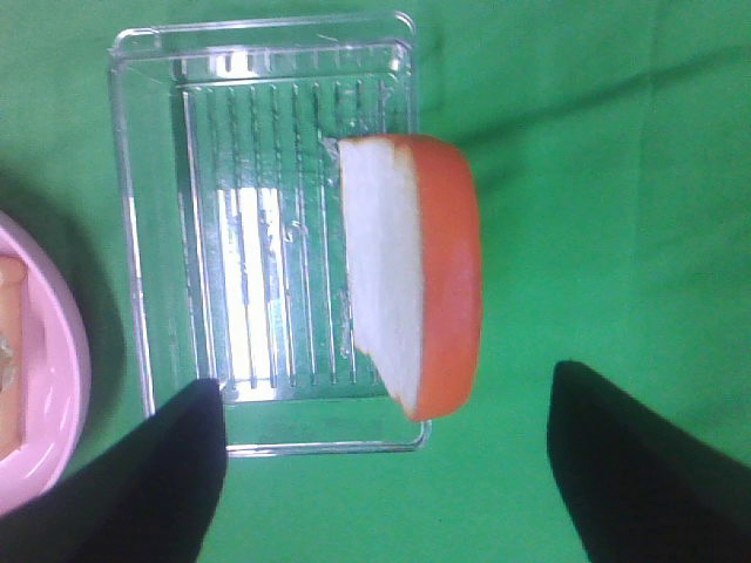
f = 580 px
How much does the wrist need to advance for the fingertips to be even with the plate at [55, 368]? 0.181 meters forward.
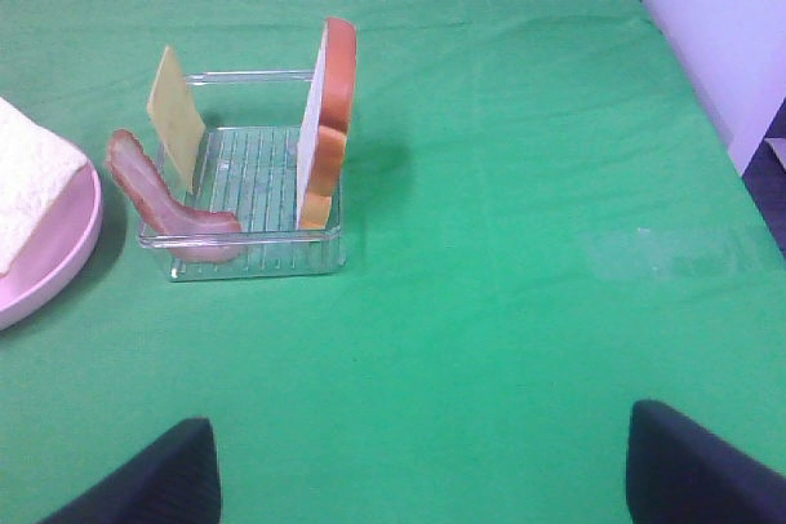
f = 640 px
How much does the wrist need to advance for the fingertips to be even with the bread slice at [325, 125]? 0.311 meters forward.
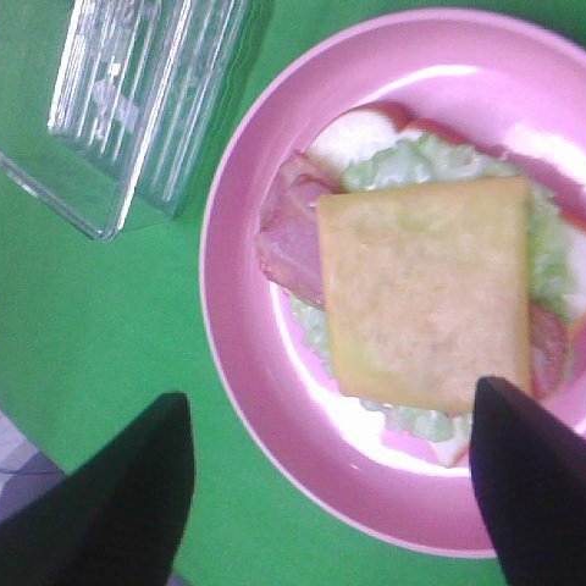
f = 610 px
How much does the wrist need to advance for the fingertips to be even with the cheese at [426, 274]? 0.113 meters forward.
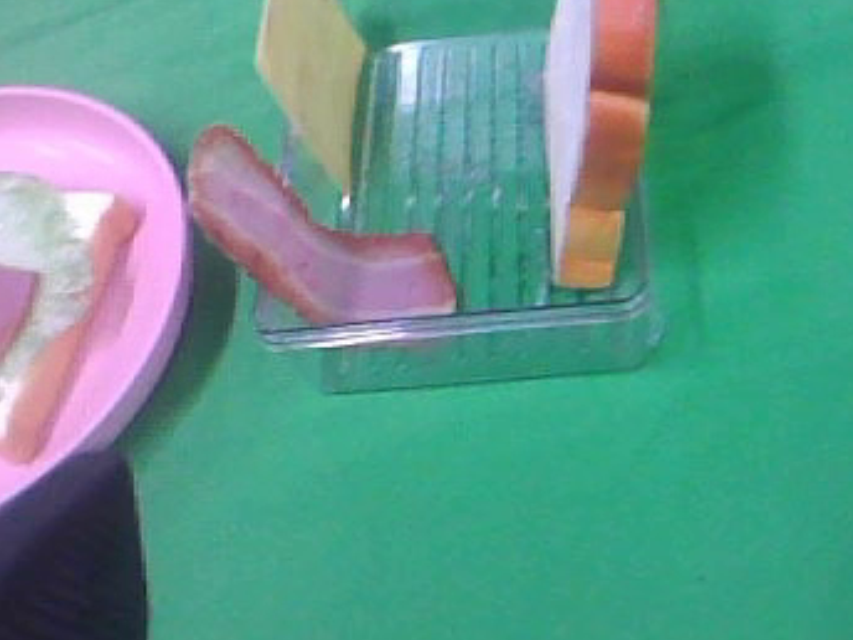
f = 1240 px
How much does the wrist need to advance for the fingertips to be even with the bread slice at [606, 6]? 0.254 meters forward.
